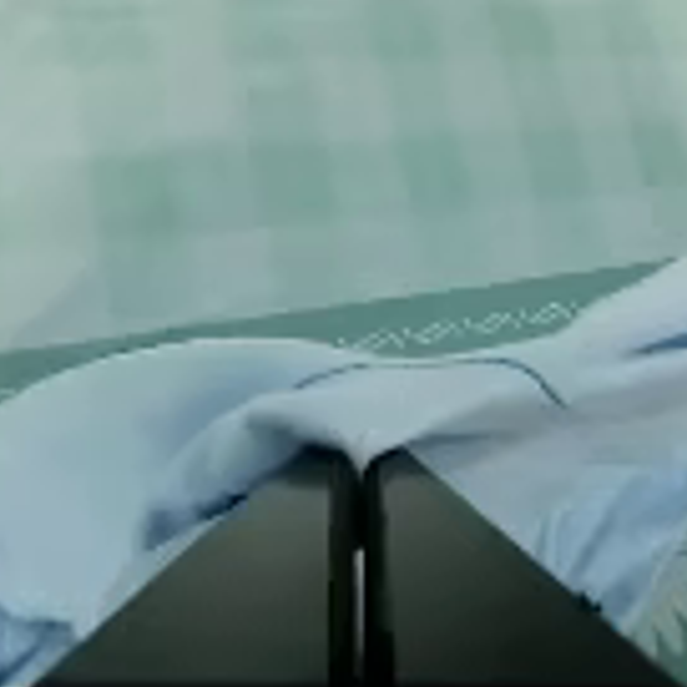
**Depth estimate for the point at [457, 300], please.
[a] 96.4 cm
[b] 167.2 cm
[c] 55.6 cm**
c

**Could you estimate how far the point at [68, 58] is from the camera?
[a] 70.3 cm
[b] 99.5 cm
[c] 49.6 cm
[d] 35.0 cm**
c

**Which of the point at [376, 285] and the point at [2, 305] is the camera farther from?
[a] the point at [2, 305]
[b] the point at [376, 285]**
b

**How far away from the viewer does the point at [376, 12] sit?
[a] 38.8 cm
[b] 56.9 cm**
b

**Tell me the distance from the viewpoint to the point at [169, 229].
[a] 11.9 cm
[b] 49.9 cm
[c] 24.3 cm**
b

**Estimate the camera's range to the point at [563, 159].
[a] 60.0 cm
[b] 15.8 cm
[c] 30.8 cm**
a

